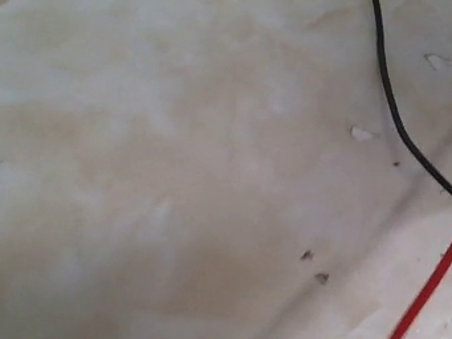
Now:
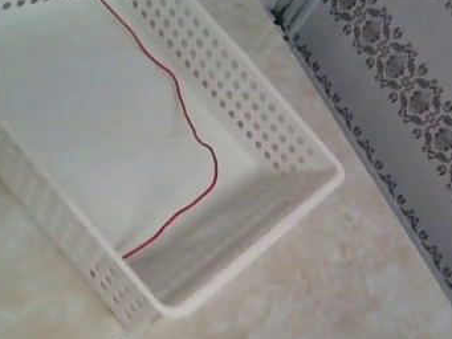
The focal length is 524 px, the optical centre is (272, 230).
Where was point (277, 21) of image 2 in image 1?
out of view
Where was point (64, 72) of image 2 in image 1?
out of view
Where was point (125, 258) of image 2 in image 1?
out of view
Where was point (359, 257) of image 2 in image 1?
out of view
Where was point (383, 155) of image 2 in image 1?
out of view
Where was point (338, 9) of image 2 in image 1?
out of view
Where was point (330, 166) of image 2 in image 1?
out of view
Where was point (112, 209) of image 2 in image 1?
out of view
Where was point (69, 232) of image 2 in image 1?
out of view
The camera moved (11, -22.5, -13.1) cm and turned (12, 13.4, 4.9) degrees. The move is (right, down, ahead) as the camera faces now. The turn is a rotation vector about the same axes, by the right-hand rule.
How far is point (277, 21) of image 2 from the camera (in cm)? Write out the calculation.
In image 1: out of view, so can't triangulate
Depth ≈ 77.8 cm
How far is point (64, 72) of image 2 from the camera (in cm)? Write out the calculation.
In image 1: out of view, so can't triangulate
Depth ≈ 49.7 cm
